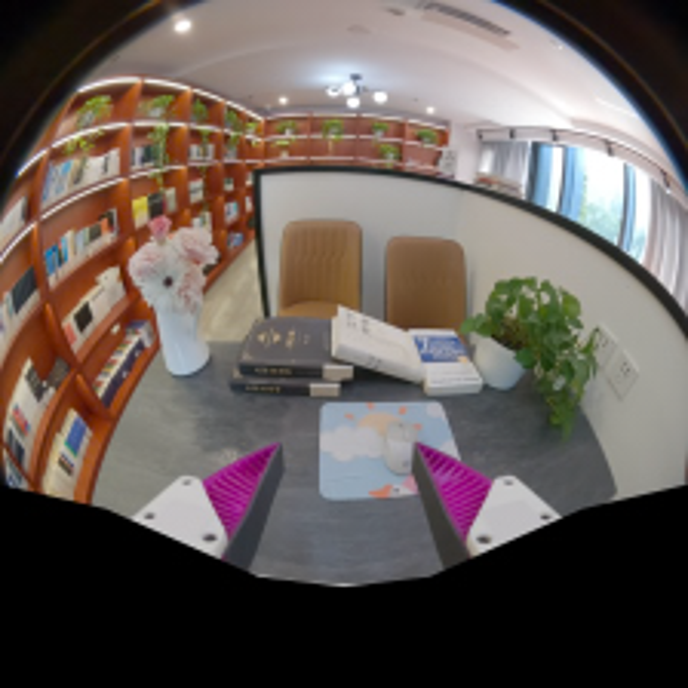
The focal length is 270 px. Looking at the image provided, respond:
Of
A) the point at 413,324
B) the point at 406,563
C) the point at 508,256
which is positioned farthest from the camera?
the point at 413,324

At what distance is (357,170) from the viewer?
1170 millimetres

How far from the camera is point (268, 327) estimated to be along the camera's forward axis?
0.618 meters

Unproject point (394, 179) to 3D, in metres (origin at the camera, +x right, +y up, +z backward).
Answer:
(0.261, 0.853, -1.199)

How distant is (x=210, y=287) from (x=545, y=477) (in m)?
3.088

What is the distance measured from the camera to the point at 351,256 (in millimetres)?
1314

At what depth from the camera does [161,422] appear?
452 millimetres

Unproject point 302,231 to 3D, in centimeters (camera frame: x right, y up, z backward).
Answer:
(-21.2, 55.9, -125.9)

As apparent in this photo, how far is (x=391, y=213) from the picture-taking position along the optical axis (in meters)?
1.312

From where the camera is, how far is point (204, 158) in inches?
80.62

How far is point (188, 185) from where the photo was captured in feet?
5.780

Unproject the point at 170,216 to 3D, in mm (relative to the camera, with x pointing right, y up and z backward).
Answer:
(-1619, 1177, -1886)

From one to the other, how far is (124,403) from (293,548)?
65.13 inches

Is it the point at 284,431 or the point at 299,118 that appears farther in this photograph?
the point at 299,118

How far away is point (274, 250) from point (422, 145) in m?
3.832

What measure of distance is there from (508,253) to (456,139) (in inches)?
152.37

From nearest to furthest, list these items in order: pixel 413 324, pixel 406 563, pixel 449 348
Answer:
pixel 406 563 → pixel 449 348 → pixel 413 324

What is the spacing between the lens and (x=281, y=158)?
364.4 centimetres

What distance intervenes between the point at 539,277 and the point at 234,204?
3.730 meters

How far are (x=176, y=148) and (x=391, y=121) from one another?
346.1 cm

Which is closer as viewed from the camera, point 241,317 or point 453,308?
point 453,308

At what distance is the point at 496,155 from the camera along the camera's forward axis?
110.26 inches

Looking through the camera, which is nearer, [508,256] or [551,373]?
[551,373]
